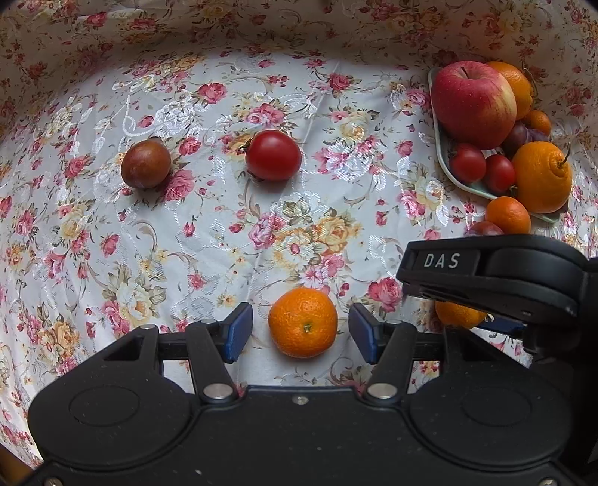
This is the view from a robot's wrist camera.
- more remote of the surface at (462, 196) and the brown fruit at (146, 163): the surface at (462, 196)
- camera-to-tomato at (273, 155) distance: 0.163 meters
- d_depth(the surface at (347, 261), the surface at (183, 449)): 0.138 meters
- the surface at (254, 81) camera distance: 0.200 meters
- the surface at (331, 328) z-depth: 0.143 meters
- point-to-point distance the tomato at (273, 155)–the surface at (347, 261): 0.081 meters
